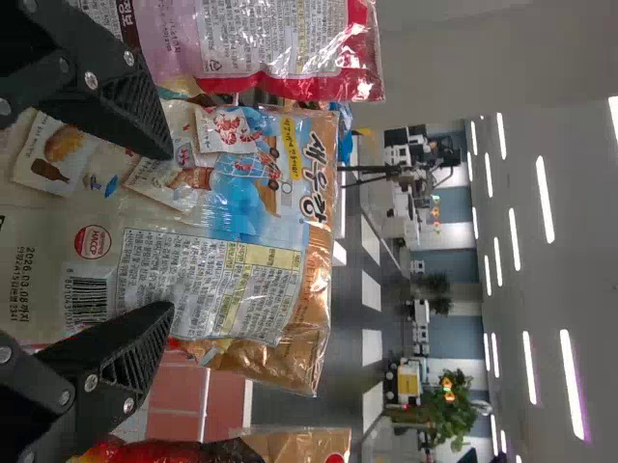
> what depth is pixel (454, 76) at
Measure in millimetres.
1875 millimetres from the camera.
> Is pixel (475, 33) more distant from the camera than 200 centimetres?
no
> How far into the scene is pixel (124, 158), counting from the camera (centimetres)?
Close to 16.6 centimetres.
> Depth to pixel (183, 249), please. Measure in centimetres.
15.6 centimetres from the camera.
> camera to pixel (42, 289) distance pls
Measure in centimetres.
I'd estimate 15.9 centimetres.
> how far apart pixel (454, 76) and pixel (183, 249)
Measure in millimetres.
About 2027 millimetres apart.
